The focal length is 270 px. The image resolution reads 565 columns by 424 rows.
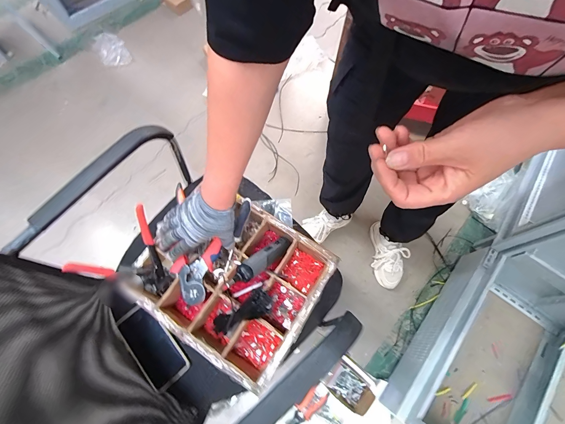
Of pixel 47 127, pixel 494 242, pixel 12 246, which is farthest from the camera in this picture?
pixel 47 127

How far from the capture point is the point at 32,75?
52.03 inches

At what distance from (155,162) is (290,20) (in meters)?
1.050

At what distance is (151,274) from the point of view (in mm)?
538

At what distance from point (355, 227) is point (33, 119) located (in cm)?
153.6

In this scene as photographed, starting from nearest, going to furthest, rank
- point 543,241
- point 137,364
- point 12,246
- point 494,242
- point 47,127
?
point 12,246 → point 137,364 → point 543,241 → point 494,242 → point 47,127

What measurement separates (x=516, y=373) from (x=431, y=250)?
1.459ft

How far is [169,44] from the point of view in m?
1.459

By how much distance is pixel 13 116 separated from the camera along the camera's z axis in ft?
4.132

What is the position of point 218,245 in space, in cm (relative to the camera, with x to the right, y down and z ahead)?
(-12.1, 6.4, 52.4)

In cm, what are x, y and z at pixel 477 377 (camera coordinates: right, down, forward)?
(63.4, 53.9, 89.0)

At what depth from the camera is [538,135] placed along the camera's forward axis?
0.205 metres

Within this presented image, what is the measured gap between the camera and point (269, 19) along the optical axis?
251mm

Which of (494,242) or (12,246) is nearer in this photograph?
(12,246)

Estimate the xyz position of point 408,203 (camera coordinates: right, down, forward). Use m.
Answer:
(0.113, -0.007, 0.245)

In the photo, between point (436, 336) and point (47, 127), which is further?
point (47, 127)

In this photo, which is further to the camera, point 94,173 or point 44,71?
point 44,71

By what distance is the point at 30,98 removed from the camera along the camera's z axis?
4.225ft

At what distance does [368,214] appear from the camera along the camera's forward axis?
3.615 feet

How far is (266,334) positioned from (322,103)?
3.479 ft

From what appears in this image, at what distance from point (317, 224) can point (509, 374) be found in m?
0.776

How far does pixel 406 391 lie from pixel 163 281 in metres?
0.709

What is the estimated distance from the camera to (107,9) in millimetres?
1517
